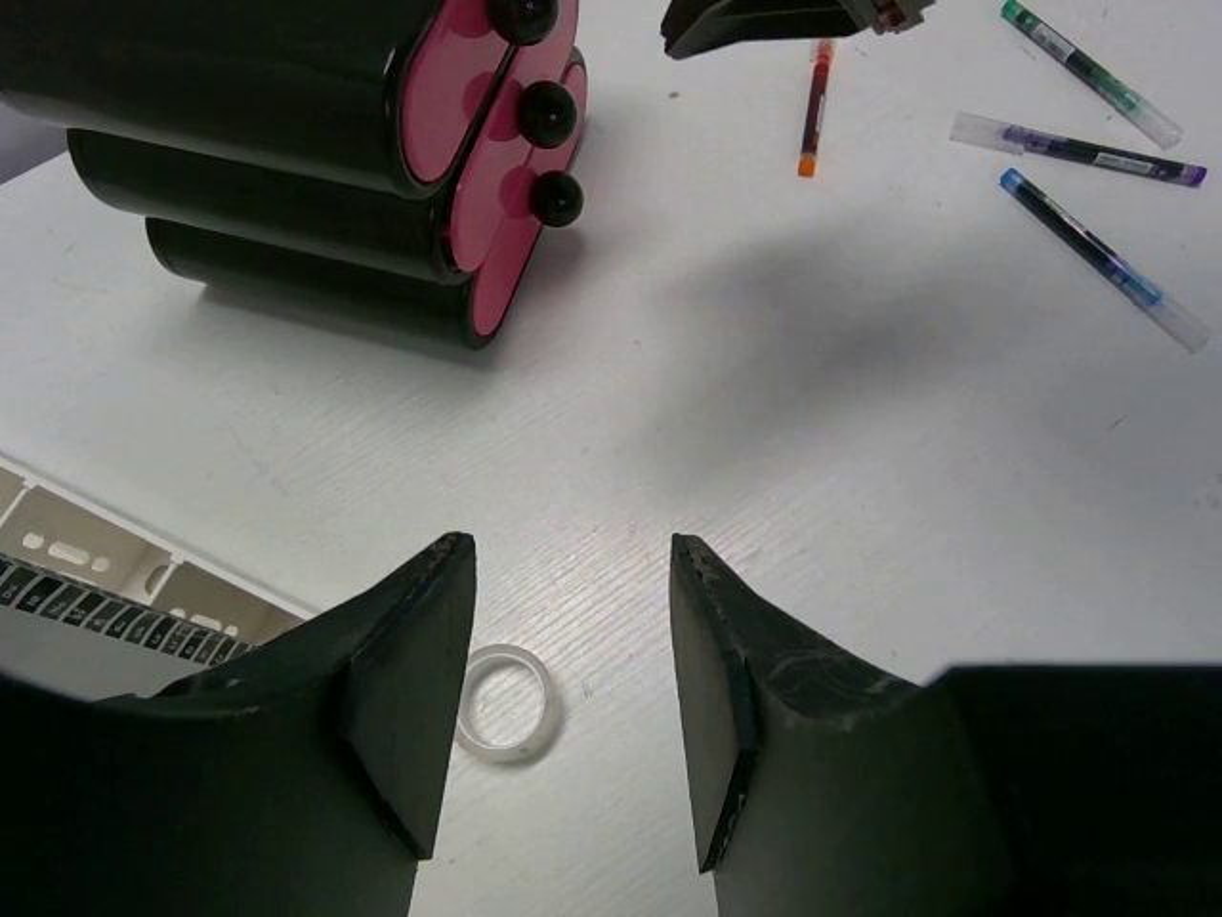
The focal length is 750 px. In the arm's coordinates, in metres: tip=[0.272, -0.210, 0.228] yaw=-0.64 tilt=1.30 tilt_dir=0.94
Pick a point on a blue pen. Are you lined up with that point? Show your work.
Blue pen: at (1159, 306)
Spot straight below the gripper: (608, 692)
Offset right in the image ≈ 0.303 m
Offset up in the image ≈ 0.199 m
Image right, in the arm's axes = (cos(yaw), sin(yaw)) = (cos(-0.64), sin(-0.64)) = (0.802, -0.597)
Image up, in the arm's axes = (-sin(yaw), cos(yaw)) = (0.597, 0.802)
Move = offset right × image right + offset up × image up = 0.303 × (0.802, -0.597) + 0.199 × (0.597, 0.802) = (0.362, -0.021) m
Goal = tip + move = (0.272, -0.210) + (0.362, -0.021) = (0.634, -0.231) m
Length of the move = √(0.362² + (-0.021)²) = 0.363 m
Lined up (within 0.02 m)? 0.363 ≥ 0.02, so no
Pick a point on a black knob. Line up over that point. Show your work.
Black knob: at (545, 106)
Spot straight below the gripper: (608, 692)
Offset right in the image ≈ -0.024 m
Offset up in the image ≈ 0.254 m
Image right, in the arm's axes = (cos(yaw), sin(yaw)) = (cos(-0.64), sin(-0.64)) = (0.802, -0.597)
Image up, in the arm's axes = (-sin(yaw), cos(yaw)) = (0.597, 0.802)
Move = offset right × image right + offset up × image up = -0.024 × (0.802, -0.597) + 0.254 × (0.597, 0.802) = (0.132, 0.218) m
Goal = tip + move = (0.272, -0.210) + (0.132, 0.218) = (0.404, 0.008) m
Length of the move = √(0.132² + 0.218²) = 0.255 m
Lined up to begin with (within 0.02 m)? 0.255 ≥ 0.02, so no
